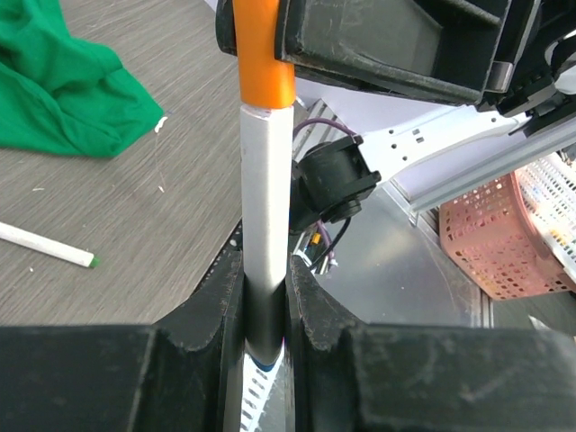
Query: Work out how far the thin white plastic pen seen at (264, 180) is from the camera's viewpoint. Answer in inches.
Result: about 3.6in
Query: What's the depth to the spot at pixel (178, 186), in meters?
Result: about 0.447m
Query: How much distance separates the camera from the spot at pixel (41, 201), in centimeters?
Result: about 33.8cm
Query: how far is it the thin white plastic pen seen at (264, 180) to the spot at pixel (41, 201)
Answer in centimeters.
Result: about 32.9cm
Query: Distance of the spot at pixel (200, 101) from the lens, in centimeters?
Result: about 53.1cm
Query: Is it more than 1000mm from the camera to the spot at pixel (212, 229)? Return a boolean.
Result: false
